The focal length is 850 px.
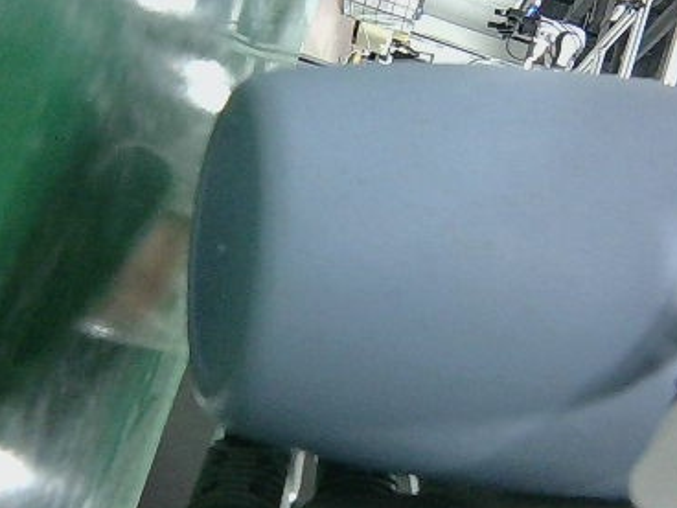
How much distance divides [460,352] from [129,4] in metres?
0.072

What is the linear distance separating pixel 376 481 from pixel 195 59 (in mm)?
87

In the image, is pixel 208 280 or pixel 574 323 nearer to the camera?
pixel 574 323

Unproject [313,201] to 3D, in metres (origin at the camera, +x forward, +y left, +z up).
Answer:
(0.136, 0.004, 0.008)

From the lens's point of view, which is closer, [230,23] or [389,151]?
[389,151]

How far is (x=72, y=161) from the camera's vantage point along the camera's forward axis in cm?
12.5

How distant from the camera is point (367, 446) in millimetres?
149

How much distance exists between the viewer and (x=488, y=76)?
0.152 m

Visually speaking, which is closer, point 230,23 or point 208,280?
point 208,280

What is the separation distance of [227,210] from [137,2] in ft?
0.131

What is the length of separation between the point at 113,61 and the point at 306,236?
38 mm

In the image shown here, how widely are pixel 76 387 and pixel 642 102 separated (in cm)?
11.8

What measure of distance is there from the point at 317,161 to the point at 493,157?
0.094ft

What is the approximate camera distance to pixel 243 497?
6.00 inches

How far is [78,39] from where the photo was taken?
112 mm

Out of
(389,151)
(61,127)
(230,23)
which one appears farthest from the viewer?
(230,23)

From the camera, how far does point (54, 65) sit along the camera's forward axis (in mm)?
108

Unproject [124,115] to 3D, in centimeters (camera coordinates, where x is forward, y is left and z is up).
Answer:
(13.9, 3.4, 2.2)

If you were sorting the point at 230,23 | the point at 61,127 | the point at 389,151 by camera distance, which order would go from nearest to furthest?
1. the point at 61,127
2. the point at 389,151
3. the point at 230,23

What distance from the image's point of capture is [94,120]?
12.7 cm

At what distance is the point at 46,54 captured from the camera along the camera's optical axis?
10.5 cm

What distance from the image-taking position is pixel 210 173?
0.531ft

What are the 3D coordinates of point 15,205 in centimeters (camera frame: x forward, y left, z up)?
(11.2, 4.1, 0.6)
